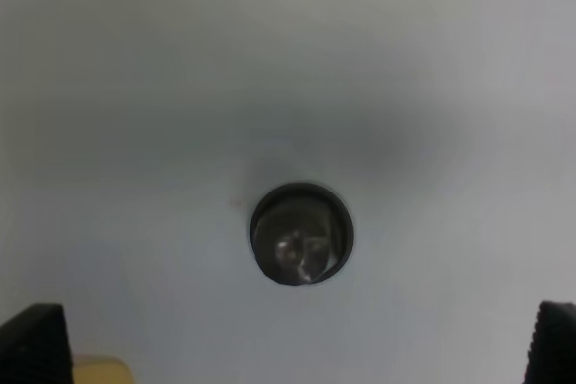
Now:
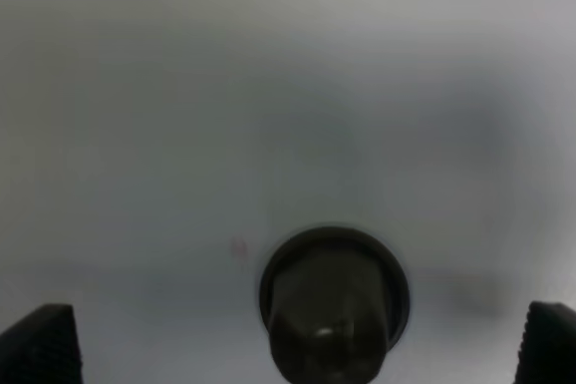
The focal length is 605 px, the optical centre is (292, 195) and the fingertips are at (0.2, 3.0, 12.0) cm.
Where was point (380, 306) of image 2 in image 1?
[327, 227]
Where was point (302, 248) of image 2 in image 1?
[278, 197]
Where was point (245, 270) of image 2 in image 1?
[238, 213]
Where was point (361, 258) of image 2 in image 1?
[316, 202]
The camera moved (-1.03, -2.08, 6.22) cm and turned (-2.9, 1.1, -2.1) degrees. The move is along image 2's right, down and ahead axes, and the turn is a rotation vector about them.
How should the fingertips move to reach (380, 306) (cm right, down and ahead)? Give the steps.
Match in image 1: (327, 227)
Lens distortion: small
Without the rotation = (327, 227) rotated by (2.9, -1.1, 2.1) degrees = (315, 197)
Parallax in y = 197 - 306 = -109 px
Pixels from centre = 197 - 195 = 2 px
Depth = (focal length × move down - pixels from centre × move ahead) / parallax = (605 × (-2.08) - 2 × 6.22) / (-109) = (-1258.4 - 12.44) / (-109) = -1270.84 / (-109) = 11.7 cm
Right of the camera = (x - centre x) × depth / focal length = (380 - 292) × 11.7 / 605 = 1.7 cm
Down from the camera = (y - centre y) × depth / focal length = (306 - 195) × 11.7 / 605 = 2.1 cm
From the fingertips = (right, down, depth) - fingertips = (1.7, 2.1, 11.7) - (0.2, 3.0, 12.0) = (1.5, -0.9, -0.3) cm
Between the fingers? yes
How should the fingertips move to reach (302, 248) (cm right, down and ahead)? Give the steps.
Match in image 1: (278, 197)
Lens distortion: small
Without the rotation = (278, 197) rotated by (2.9, -1.1, 2.1) degrees = (267, 166)
Parallax in y = 166 - 248 = -82 px
Pixels from centre = 166 - 195 = -29 px
Depth = (focal length × move down - pixels from centre × move ahead) / parallax = (605 × (-2.08) - (-29) × 6.22) / (-82) = (-1258.4 - (-180.38)) / (-82) = -1078.02 / (-82) = 13.1 cm
Right of the camera = (x - centre x) × depth / focal length = (302 - 292) × 13.1 / 605 = 0.2 cm
Down from the camera = (y - centre y) × depth / focal length = (248 - 195) × 13.1 / 605 = 1.1 cm
From the fingertips = (right, down, depth) - fingertips = (0.2, 1.1, 13.1) - (0.2, 3.0, 12.0) = (0.0, -1.9, 1.1) cm
Between the fingers? no
